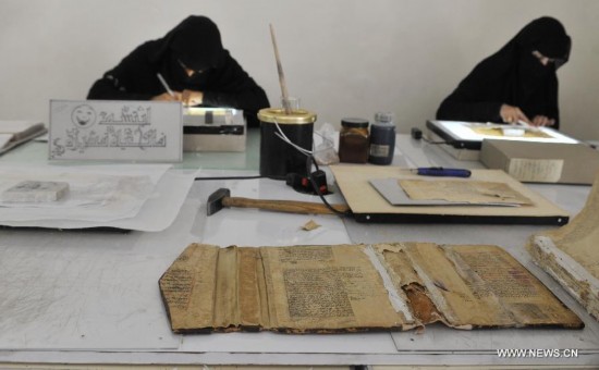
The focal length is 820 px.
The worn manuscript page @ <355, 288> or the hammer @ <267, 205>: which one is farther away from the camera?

the hammer

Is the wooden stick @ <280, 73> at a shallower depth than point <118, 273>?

no

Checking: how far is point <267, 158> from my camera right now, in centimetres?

approximately 156 cm

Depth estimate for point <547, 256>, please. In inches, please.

approximately 47 in

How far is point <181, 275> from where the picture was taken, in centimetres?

approximately 114 cm

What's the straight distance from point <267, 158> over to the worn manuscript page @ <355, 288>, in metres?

approximately 0.50 m

